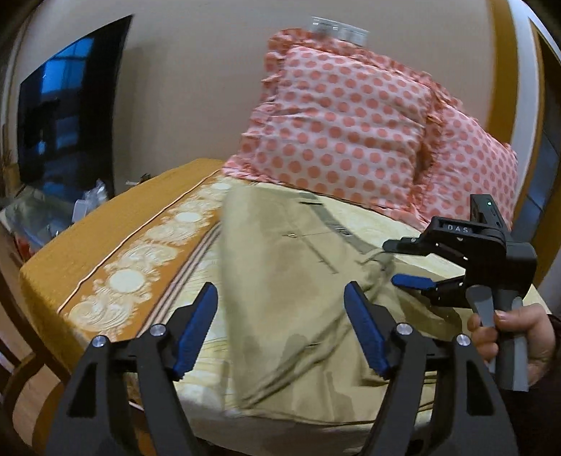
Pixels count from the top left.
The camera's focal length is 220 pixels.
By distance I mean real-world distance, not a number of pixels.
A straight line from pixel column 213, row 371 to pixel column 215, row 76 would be 72.1 centimeters long.
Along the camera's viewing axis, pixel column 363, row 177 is 48.1 centimeters out.
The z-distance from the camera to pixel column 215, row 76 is 54.2 centimeters.
